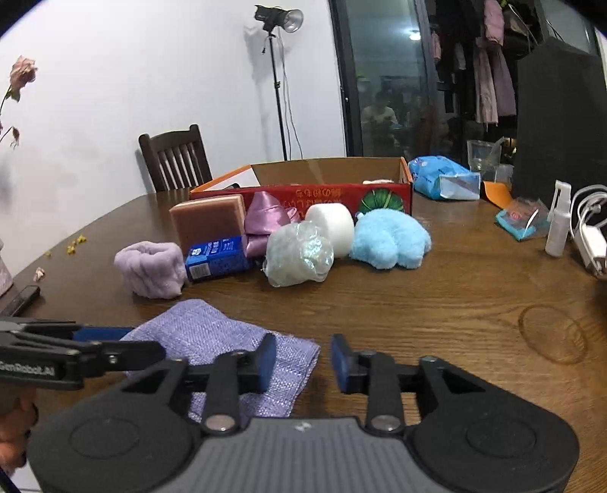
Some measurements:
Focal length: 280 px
**From this vantage point, how far off is the blue tissue pack near (216, 258)?
A. 7.8 cm
B. 29.6 cm
C. 15.2 cm**
B

**Find the distance between the white foam roll near (332, 224) and the camera.
A. 6.0 cm
B. 2.8 cm
C. 12.8 cm
D. 27.6 cm**
D

**What's the distance from my viewpoint to the blue plush near (391, 239)?
A. 28.4 cm
B. 8.0 cm
C. 15.1 cm
D. 4.2 cm**
A

**The red cardboard box near (330, 190) closer than 21 cm to the lens?
A. No
B. Yes**
A

**Between the red cardboard box near (330, 190) and the blue tissue pack near (216, 258), what's the distance?
A. 7.0 cm
B. 24.8 cm
C. 16.3 cm
D. 10.7 cm**
C

**Kindly provide the distance between the blue plush near (391, 239) and the chair near (175, 159).
A. 37.3 cm
B. 108.9 cm
C. 21.8 cm
D. 63.7 cm**
B

**how much farther is the chair near (175, 159) compared to the point at (527, 311)
A. 84.3 cm
B. 60.0 cm**
A

**how far away is the point at (260, 150) from the camera in this shot
A. 190.8 cm
B. 90.6 cm**
A

